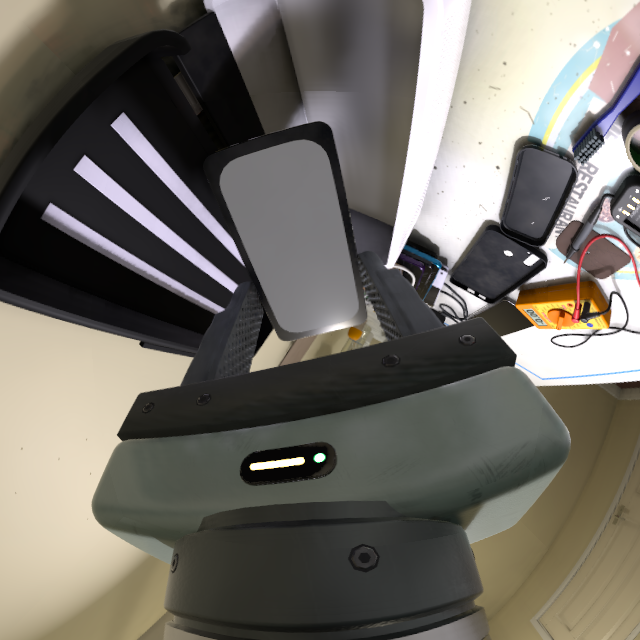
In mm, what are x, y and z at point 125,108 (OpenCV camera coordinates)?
(-85, -93, 83)

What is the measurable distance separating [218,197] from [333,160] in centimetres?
6.3

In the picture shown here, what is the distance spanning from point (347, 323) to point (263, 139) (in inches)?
5.38

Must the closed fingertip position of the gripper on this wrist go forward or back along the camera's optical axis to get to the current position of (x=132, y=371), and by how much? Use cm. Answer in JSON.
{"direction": "forward", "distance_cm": 2.1}

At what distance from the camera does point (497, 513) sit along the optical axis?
0.140 ft

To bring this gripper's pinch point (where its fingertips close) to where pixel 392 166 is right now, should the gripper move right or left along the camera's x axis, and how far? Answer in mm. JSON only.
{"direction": "right", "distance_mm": 69}

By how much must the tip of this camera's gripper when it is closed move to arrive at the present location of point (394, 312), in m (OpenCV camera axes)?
(0.036, 0.020, -0.076)

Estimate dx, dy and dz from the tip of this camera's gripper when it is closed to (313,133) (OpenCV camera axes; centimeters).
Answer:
(0.4, -6.8, -6.2)

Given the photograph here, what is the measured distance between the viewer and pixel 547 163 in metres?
0.147

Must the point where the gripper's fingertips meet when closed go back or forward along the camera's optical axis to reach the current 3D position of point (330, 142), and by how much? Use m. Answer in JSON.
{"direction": "back", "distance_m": 0.058}

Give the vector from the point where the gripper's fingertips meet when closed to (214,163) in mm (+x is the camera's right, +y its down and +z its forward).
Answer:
(-46, -56, -58)

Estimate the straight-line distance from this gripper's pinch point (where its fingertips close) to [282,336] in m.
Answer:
0.051

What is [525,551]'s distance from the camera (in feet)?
4.582

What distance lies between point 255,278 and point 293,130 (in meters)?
0.091

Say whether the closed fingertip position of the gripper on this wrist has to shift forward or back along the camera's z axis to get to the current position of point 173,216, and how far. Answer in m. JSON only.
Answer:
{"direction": "back", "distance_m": 0.033}

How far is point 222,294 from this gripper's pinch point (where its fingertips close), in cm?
10.0

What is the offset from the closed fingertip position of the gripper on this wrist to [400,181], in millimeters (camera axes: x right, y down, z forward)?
(79, -101, 50)

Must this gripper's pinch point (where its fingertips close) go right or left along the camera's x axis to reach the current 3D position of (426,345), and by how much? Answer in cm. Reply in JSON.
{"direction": "right", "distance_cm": 3.4}

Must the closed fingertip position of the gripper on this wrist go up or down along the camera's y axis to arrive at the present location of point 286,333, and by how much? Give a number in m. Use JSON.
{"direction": "down", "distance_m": 0.033}

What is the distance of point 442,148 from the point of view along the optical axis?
0.203m
